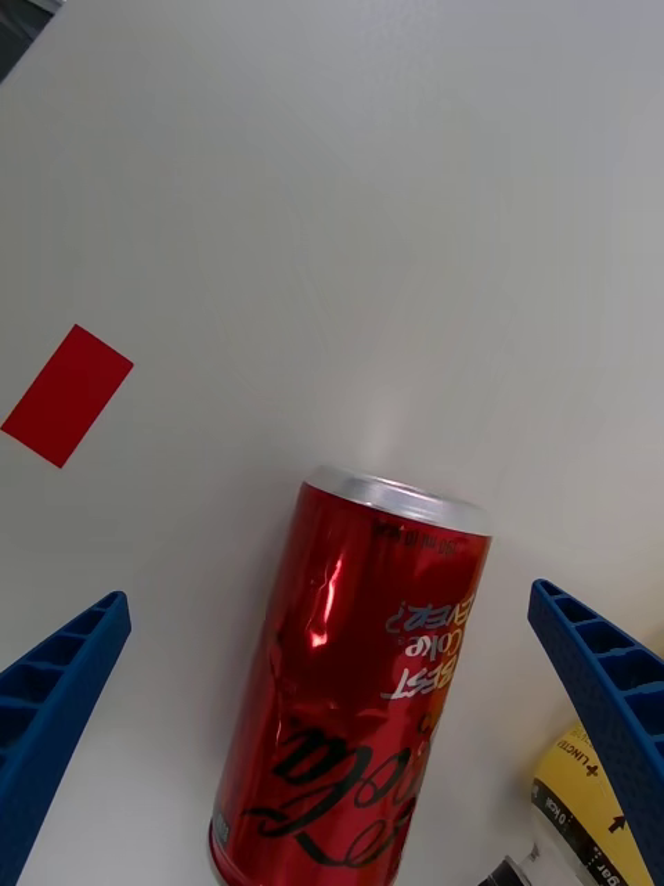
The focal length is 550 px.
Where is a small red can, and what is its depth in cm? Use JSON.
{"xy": [356, 656], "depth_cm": 12.3}
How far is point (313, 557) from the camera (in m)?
0.130
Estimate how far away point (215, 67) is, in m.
0.156
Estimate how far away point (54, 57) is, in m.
0.146
